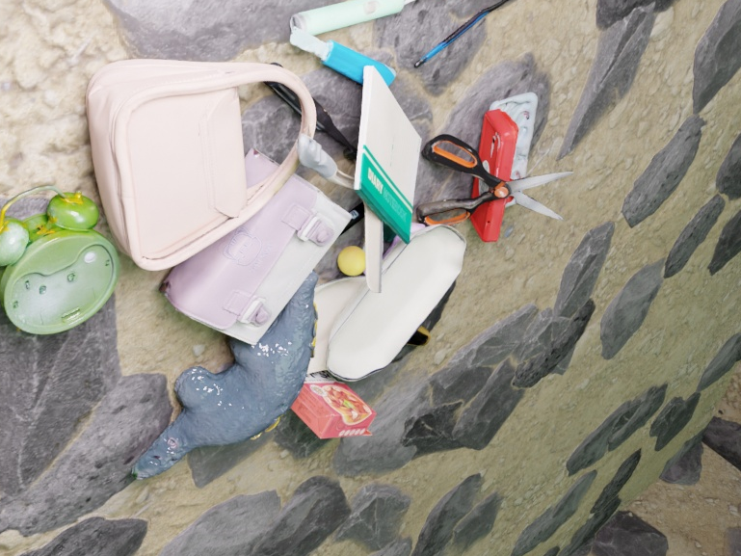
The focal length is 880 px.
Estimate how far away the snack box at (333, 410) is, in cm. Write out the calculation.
Edges: (307, 376), (369, 435)
Actual span parallel to the image plane: about 12.3 cm
Apparent span = sqrt((369 - 307)^2 + (435 - 376)^2) = 86 px
Depth = focal length * actual span / apparent span = 880 * 12.3 / 86 = 125.9 cm
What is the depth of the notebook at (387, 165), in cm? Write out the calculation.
Edges: (366, 66), (406, 241)
Actual span parallel to the image plane: about 21.6 cm
Apparent span = sqrt((406 - 366)^2 + (241 - 66)^2) = 180 px
Depth = focal length * actual span / apparent span = 880 * 21.6 / 180 = 105.6 cm
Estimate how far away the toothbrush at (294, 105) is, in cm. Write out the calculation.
Edges: (266, 81), (355, 160)
Actual span parallel to the image plane: about 13.6 cm
Apparent span = sqrt((355 - 266)^2 + (160 - 81)^2) = 119 px
Depth = focal length * actual span / apparent span = 880 * 13.6 / 119 = 100.6 cm
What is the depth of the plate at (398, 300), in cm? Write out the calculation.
Edges: (450, 227), (330, 375)
Actual span parallel to the image plane: about 26.8 cm
Apparent span = sqrt((450 - 330)^2 + (375 - 227)^2) = 191 px
Depth = focal length * actual span / apparent span = 880 * 26.8 / 191 = 123.5 cm
